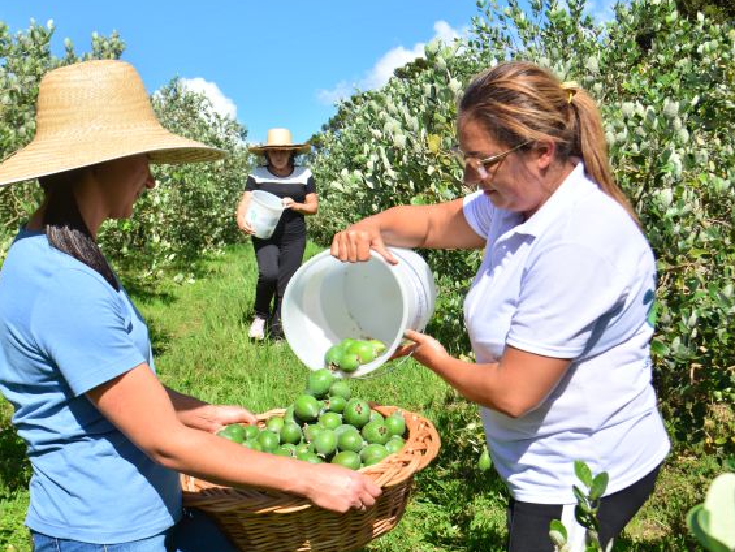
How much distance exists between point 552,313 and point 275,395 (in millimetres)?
3753

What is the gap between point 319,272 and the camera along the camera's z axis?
8.91 ft

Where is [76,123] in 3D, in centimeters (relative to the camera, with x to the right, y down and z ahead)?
(-73, -38, 181)

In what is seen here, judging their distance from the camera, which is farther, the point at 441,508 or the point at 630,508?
the point at 441,508

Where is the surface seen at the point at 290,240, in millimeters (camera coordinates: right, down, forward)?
(-759, -354, 7160)

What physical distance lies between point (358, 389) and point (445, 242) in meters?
2.84

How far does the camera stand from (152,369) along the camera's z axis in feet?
5.81

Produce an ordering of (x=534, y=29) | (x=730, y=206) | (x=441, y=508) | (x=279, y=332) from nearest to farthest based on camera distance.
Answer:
(x=730, y=206) < (x=441, y=508) < (x=534, y=29) < (x=279, y=332)

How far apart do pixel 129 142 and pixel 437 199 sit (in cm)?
233

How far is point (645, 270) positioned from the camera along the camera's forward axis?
5.84 feet

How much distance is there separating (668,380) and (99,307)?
2463 mm

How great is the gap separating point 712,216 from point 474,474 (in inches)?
74.3

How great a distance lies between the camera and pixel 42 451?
1.74 metres

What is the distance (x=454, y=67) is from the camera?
4.30 metres

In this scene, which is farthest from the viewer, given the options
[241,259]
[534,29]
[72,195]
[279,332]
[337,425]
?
[241,259]

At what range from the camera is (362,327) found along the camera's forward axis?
2.85 meters

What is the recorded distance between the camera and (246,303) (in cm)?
825

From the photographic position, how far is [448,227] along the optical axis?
249 cm

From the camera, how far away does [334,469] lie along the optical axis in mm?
1787

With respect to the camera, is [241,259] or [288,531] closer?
[288,531]

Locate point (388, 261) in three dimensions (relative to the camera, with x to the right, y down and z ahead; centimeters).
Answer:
(7, -5, 234)

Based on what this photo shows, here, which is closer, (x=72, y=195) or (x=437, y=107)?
(x=72, y=195)

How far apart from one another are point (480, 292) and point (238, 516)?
86cm
